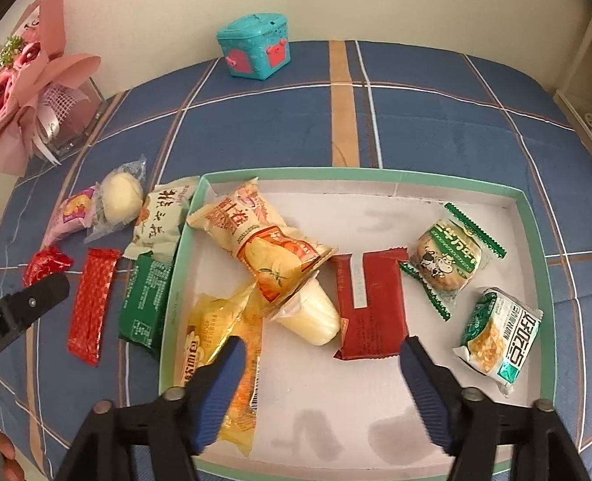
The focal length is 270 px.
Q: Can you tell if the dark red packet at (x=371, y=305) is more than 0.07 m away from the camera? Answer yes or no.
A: yes
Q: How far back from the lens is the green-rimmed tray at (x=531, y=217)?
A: 0.166 m
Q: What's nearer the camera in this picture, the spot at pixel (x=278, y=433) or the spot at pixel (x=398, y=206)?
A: the spot at pixel (x=278, y=433)
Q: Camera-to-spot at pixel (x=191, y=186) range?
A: 0.241 m
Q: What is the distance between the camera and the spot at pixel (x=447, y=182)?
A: 0.196 m
